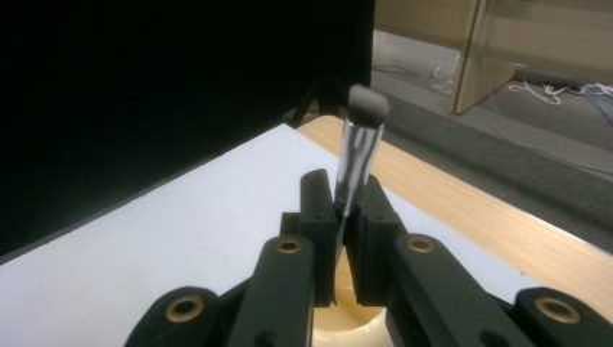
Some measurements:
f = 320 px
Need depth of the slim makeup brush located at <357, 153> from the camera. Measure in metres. 0.073 metres
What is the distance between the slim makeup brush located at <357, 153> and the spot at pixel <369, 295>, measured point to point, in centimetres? 3.7 centimetres
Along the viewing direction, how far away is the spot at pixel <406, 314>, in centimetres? 6.6 centimetres
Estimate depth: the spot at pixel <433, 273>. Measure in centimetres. 6.0 centimetres
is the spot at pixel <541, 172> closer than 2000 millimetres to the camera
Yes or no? yes
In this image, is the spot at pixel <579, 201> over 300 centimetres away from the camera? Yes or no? no
